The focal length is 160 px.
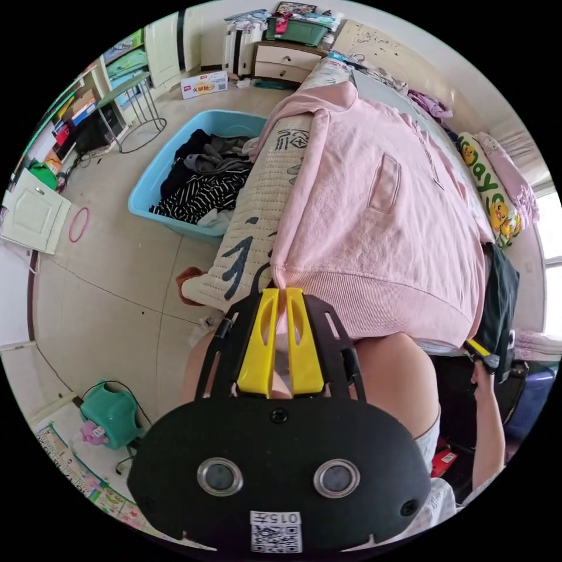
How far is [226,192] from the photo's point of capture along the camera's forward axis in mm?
493

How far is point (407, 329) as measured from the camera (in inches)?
8.65

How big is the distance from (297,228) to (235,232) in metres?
0.09

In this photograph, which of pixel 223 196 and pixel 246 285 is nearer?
pixel 246 285

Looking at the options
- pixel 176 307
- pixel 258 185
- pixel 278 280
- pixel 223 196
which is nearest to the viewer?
pixel 278 280

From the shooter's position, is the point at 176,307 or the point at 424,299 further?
the point at 176,307

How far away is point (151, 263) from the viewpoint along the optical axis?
0.63 meters

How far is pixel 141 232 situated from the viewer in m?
0.62

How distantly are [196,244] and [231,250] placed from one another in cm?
59.2

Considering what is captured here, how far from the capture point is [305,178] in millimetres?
199

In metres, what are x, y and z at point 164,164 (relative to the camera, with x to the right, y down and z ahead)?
(-0.462, -0.472, 0.431)

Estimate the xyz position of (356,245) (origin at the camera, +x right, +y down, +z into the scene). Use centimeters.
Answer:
(9.5, -5.2, 19.5)

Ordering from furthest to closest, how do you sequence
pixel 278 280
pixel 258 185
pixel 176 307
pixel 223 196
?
1. pixel 176 307
2. pixel 223 196
3. pixel 258 185
4. pixel 278 280

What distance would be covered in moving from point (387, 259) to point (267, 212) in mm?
177

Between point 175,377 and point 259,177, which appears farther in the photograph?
point 175,377

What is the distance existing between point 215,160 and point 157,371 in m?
0.99

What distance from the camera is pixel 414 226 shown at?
22.1 cm

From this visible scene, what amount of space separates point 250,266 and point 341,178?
0.598 feet

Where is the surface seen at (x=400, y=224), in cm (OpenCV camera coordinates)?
(18.0, -9.3, 20.1)

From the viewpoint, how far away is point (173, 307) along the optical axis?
64.8cm

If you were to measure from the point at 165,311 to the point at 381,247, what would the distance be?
82.1 cm

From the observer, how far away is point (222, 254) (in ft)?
0.72

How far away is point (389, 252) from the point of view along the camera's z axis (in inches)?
7.78
